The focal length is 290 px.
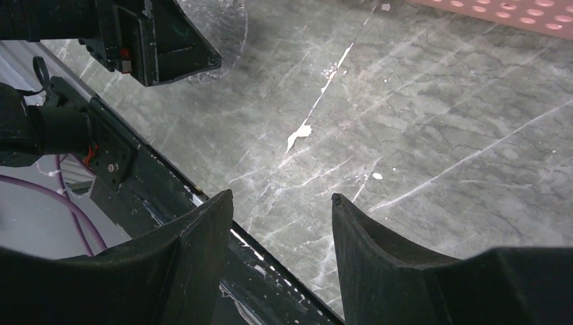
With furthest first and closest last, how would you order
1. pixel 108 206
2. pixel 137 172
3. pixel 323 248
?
pixel 108 206, pixel 137 172, pixel 323 248

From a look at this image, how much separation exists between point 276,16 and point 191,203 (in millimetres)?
227

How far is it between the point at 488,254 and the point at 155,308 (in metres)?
0.067

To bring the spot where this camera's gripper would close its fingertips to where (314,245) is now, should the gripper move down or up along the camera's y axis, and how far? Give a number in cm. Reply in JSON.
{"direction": "down", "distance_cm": 6.4}

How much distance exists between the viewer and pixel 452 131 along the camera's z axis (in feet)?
0.759

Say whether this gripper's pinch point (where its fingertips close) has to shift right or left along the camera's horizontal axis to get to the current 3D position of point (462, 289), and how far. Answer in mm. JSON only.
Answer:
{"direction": "right", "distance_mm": 29}

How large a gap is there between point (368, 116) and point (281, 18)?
0.422 feet

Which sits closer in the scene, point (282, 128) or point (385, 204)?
point (385, 204)

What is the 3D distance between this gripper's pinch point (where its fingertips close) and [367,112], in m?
0.144

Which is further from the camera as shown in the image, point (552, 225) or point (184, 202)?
point (184, 202)

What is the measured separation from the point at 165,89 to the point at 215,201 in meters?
0.279

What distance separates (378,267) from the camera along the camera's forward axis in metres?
0.066

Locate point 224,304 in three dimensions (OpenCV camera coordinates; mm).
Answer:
(-77, 163, 333)

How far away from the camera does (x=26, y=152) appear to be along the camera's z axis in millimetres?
325

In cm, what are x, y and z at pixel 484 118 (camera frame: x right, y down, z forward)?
(14.7, -3.2, 22.2)

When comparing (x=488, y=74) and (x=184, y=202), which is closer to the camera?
(x=488, y=74)

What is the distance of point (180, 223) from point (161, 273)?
0.033 meters

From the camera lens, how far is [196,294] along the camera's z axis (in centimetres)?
9.3

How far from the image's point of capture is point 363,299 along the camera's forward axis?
0.080 m

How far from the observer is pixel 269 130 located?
0.977 feet

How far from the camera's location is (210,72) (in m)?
0.323

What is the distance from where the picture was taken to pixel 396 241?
0.084 metres

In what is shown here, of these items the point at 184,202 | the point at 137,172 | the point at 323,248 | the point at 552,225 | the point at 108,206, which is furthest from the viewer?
the point at 108,206

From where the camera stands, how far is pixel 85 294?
0.049 meters

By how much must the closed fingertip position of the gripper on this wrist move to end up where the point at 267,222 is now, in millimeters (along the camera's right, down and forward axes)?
(-19, 46, 159)

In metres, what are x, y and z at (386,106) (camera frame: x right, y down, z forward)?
(0.081, -0.047, 0.251)

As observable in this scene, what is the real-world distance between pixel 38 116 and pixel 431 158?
1.423 ft
